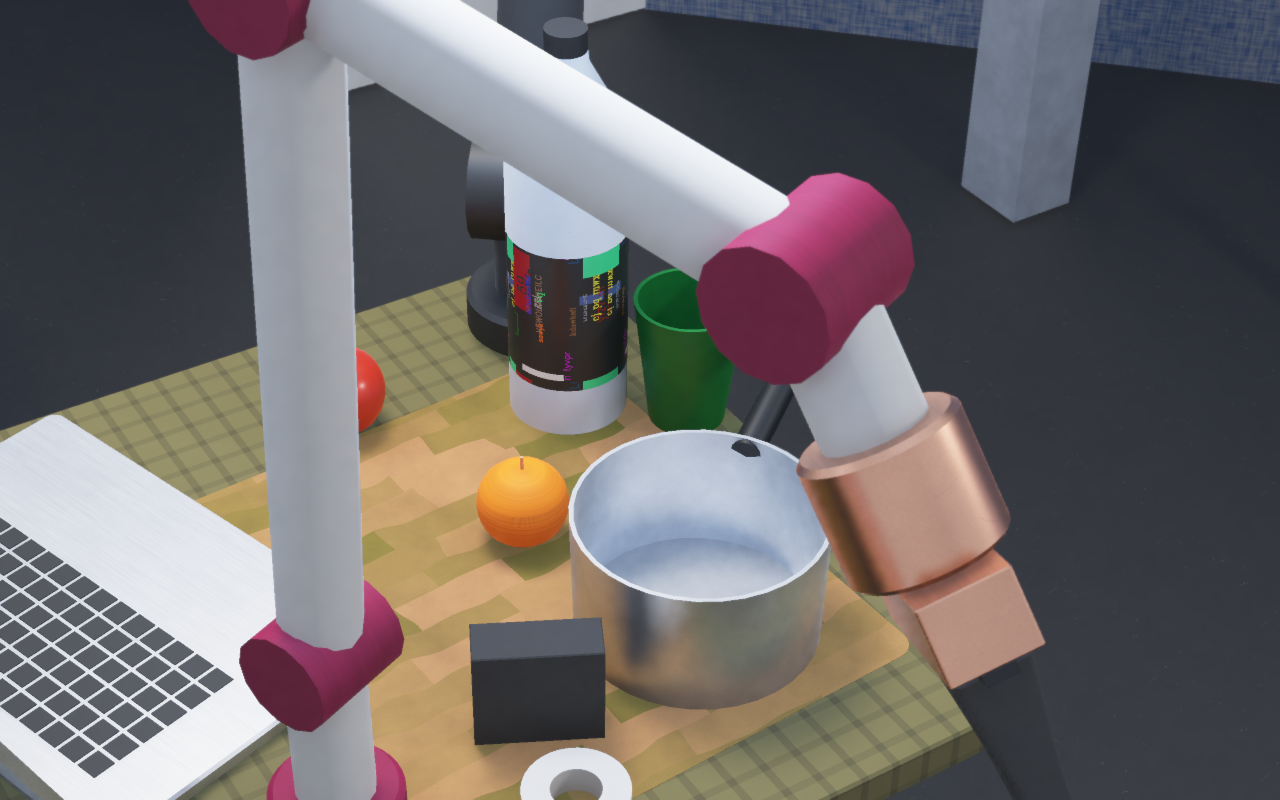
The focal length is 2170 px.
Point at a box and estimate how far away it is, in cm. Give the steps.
Pixel: (538, 680)
Edges: (472, 684), (604, 677)
Apparent span = √((604 − 472)² + (684 − 677)²) = 132 px
Actual span ≈ 8.0 cm
Depth = focal length × actual span ÷ apparent span = 2170 × 8.0 ÷ 132 = 131.5 cm
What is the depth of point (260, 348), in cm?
106.2
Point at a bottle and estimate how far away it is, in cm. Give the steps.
Pixel: (564, 291)
Edges: (507, 298), (627, 295)
Apparent span = √((627 − 507)² + (298 − 295)²) = 120 px
Actual span ≈ 8.6 cm
Depth = focal length × actual span ÷ apparent span = 2170 × 8.6 ÷ 120 = 155.5 cm
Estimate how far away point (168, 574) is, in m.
1.454
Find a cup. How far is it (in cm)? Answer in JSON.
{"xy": [679, 355], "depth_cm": 154.5}
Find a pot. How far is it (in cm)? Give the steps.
Pixel: (701, 547)
Edges: (666, 432), (731, 706)
Apparent span = √((731 − 666)² + (706 − 432)²) = 282 px
Actual span ≈ 19.3 cm
Depth = focal length × actual span ÷ apparent span = 2170 × 19.3 ÷ 282 = 148.5 cm
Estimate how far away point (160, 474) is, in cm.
155.7
